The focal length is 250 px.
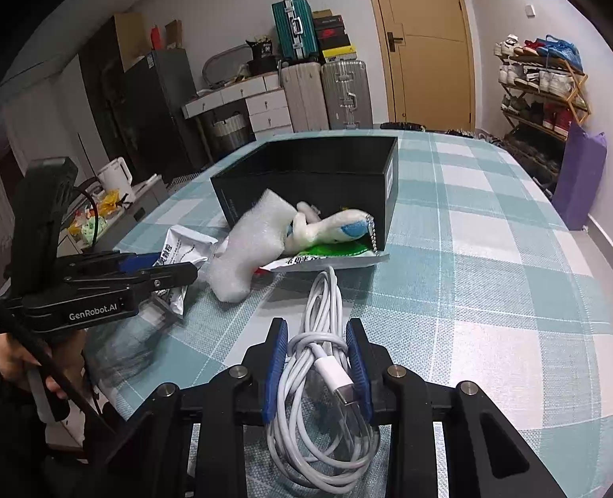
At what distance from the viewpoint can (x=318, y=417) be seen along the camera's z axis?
0.119 m

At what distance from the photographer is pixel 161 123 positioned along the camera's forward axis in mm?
1944

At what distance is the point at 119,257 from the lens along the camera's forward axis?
0.169m

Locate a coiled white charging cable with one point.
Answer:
(324,369)

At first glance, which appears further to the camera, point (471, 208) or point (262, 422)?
point (471, 208)

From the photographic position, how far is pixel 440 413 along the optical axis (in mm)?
58

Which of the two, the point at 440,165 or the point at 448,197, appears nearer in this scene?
the point at 448,197

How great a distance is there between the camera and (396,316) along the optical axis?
164 mm

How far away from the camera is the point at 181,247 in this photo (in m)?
0.211

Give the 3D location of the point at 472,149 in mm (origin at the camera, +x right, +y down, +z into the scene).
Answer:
(359, -226, 411)

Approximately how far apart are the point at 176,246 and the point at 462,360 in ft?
0.834

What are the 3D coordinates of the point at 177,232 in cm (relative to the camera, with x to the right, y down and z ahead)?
(-12.4, -1.8, 21.1)

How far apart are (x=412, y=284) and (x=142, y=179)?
3341 mm

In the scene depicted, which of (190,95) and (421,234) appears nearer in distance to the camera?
(421,234)

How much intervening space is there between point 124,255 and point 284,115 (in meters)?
2.010

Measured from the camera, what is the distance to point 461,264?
0.616 ft

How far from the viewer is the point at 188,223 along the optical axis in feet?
1.152

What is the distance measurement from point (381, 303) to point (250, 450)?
140 millimetres
